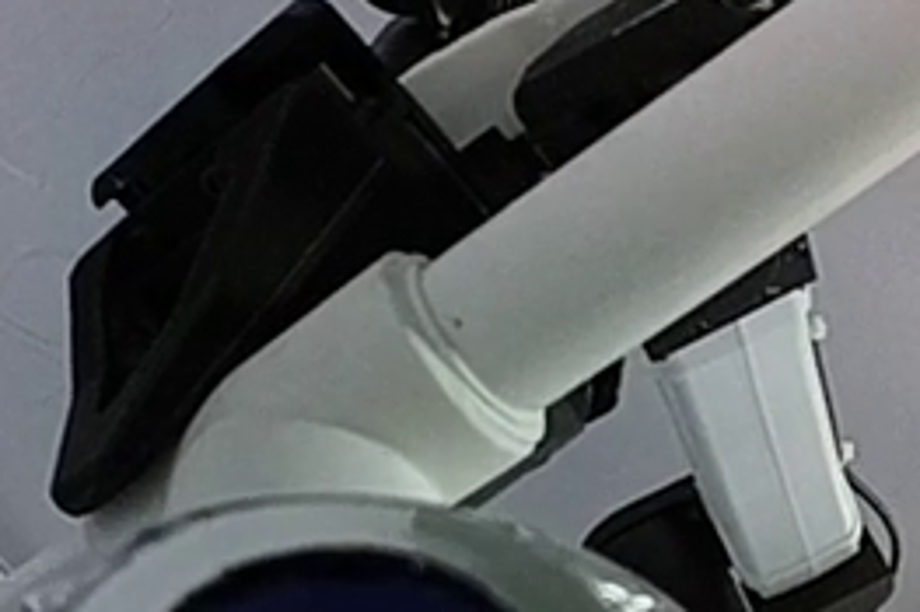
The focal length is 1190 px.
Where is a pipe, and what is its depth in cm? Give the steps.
Location: (743, 159)
Opposite edges: (682, 85), (791, 240)
Size in the image = √((791 - 682)² + (240 - 85)²) = 189 px
Actual size ≈ 2.6 cm
Distance from the camera = focal length · actual size / size in the image = 1190 · 2.6 / 189 = 16.4 cm
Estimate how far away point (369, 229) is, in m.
0.208
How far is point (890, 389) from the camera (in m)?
0.664
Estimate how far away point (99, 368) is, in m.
0.205
